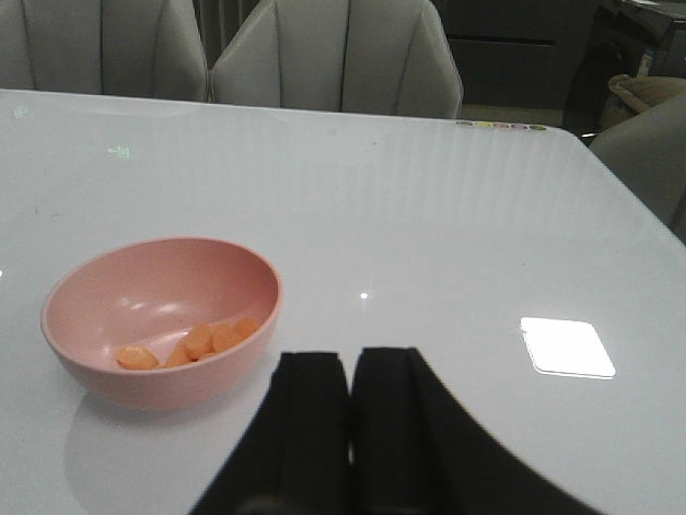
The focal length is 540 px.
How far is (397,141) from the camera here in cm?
75.3

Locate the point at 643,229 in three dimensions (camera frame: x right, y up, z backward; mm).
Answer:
(313, 30, -569)

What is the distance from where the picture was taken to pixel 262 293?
36.3 centimetres

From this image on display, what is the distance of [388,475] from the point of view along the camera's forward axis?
0.074 meters

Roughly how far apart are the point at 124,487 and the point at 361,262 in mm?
261

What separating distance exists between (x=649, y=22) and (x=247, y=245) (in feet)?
5.362

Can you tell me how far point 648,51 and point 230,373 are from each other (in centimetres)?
171.4

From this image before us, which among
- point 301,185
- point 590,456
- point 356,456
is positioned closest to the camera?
point 356,456

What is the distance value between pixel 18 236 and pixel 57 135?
26.8 cm

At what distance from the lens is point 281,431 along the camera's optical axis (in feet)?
0.275

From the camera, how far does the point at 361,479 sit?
74mm

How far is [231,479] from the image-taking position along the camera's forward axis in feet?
0.244

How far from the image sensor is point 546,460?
313mm

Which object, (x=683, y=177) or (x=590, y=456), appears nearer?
(x=590, y=456)

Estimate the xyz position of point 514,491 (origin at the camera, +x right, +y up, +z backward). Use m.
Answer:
(0.022, -0.030, -0.070)

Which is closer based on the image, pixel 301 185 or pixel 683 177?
pixel 301 185

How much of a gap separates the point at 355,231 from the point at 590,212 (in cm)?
26.9

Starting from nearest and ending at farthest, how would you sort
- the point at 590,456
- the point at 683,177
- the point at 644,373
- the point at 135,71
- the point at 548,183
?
the point at 590,456 < the point at 644,373 < the point at 548,183 < the point at 683,177 < the point at 135,71

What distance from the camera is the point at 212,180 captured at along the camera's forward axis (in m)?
0.605

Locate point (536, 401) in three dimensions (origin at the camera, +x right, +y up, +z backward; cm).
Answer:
(12.4, -9.2, -35.0)

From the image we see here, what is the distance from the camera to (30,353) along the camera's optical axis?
0.357 meters

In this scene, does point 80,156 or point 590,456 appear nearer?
point 590,456

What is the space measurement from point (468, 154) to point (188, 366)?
553 millimetres
